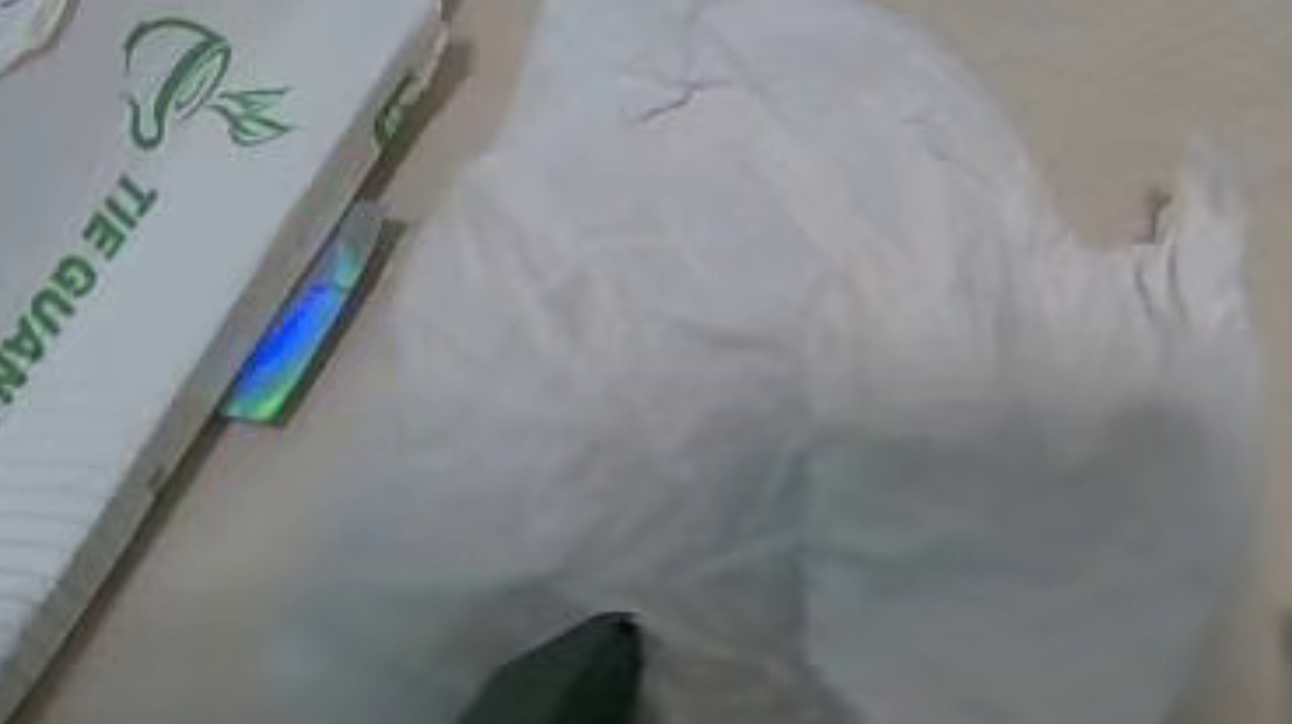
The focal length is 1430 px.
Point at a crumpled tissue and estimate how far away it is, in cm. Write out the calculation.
Pixel: (814, 536)
Edge pixels: (401, 284), (1194, 663)
Size in the image = sqrt((1194 - 401)**2 + (663 - 284)**2) = 879 px
Physical size ~ 6.9 cm
Depth = focal length * physical size / size in the image = 1430 * 6.9 / 879 = 11.2 cm
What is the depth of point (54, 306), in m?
0.112
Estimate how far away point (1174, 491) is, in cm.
10.7
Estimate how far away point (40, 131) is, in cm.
11.6
